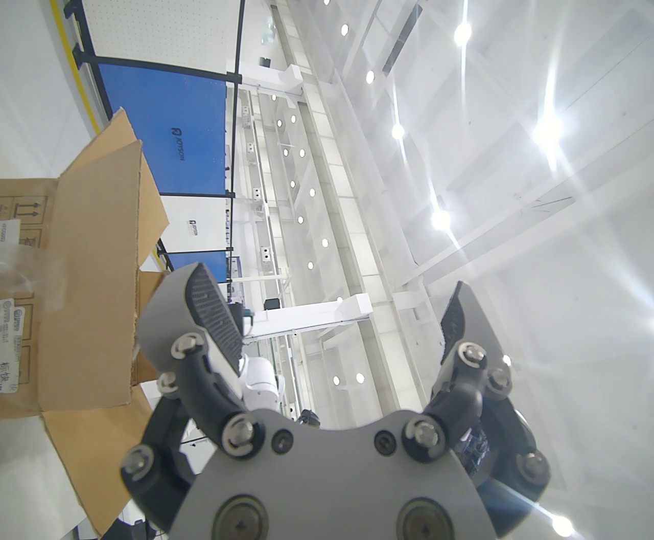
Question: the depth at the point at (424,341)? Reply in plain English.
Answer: Around 4.81 m.

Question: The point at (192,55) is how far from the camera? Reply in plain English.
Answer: Maybe 1.73 m.

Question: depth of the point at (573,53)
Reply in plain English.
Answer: Estimated at 2.43 m.

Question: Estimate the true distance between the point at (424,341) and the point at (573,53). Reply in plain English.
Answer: That's roughly 4.73 m.

